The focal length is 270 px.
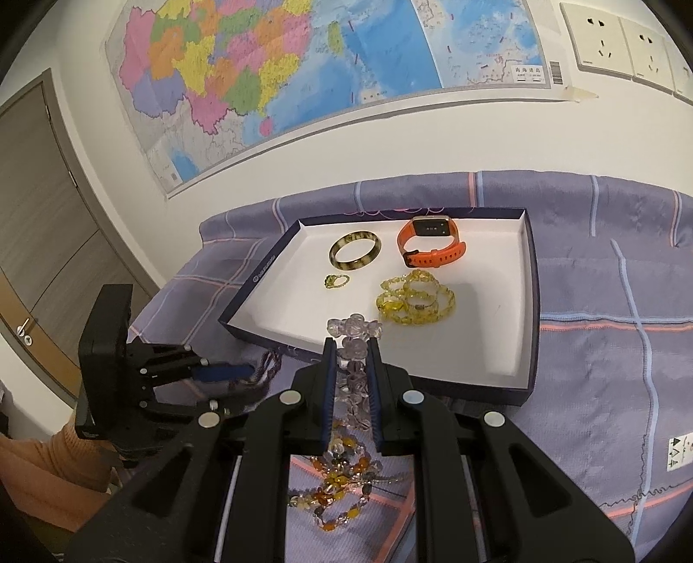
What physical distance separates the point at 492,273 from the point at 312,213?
1.004ft

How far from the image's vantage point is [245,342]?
27.7cm

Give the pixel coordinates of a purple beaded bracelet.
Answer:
[267,368]

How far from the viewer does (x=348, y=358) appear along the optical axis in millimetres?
130

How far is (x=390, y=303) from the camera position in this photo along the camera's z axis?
23.8cm

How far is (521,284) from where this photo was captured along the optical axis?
0.20 metres

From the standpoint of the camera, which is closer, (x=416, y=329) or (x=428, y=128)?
(x=416, y=329)

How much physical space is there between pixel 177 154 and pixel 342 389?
2.206ft

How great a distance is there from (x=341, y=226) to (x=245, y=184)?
0.28 meters

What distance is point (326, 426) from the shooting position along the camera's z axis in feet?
0.23

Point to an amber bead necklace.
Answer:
[342, 481]

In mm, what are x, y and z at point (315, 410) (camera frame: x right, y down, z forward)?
(-11, 40, 74)

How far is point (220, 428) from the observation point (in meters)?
0.06

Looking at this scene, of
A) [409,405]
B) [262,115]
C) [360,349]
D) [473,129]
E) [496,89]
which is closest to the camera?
[409,405]

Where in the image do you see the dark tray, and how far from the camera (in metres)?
(533, 303), 0.163 metres

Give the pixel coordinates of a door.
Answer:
(39, 243)

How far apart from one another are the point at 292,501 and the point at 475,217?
305 mm

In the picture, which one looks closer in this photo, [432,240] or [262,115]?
[432,240]

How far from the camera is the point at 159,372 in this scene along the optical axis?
0.18 m

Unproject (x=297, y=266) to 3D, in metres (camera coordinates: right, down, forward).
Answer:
(-0.067, -0.016, 0.343)

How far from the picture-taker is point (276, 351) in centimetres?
24.5
